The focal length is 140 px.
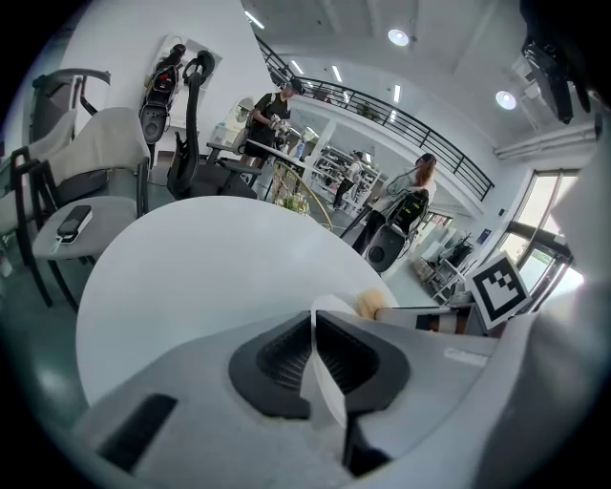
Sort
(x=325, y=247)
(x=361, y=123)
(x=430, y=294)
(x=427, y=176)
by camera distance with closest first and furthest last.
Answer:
1. (x=325, y=247)
2. (x=427, y=176)
3. (x=430, y=294)
4. (x=361, y=123)

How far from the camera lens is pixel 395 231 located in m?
1.147

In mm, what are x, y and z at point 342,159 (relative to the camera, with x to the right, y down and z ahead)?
(1016, -2583, 4194)

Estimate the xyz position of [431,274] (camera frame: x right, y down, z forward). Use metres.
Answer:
(3.120, 0.873, 3.045)

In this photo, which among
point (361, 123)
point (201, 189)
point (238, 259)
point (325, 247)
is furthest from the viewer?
point (361, 123)

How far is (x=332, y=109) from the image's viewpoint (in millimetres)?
3443

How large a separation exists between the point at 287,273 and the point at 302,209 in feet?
2.488

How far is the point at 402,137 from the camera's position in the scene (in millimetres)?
3342

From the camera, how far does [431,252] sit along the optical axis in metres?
3.694

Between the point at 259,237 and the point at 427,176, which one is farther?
the point at 427,176

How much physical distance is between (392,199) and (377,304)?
1223 mm

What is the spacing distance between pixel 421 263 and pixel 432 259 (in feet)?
2.123

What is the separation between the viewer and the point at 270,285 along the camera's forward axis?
209mm

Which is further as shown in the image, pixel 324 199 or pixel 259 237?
pixel 324 199

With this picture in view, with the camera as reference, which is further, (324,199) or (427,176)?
(324,199)

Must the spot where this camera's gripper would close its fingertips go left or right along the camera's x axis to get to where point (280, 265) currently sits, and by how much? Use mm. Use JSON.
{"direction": "left", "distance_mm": 60}

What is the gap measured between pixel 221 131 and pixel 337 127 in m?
3.502

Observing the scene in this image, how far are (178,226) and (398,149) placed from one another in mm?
4841

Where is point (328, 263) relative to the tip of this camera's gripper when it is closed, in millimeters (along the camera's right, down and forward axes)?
(34, -4, 208)

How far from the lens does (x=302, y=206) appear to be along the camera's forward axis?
95.4cm

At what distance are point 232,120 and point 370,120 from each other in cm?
359.5

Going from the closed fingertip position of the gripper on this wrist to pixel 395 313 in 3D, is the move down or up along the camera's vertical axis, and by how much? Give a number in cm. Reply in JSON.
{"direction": "down", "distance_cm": 4.2}

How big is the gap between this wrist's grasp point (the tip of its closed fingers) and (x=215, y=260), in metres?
0.162

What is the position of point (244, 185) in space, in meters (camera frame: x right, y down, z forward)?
(-0.501, -0.424, 1.012)

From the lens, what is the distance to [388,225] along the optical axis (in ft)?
3.854

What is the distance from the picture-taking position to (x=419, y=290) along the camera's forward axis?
7.985ft

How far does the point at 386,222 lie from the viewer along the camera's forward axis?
46.59 inches
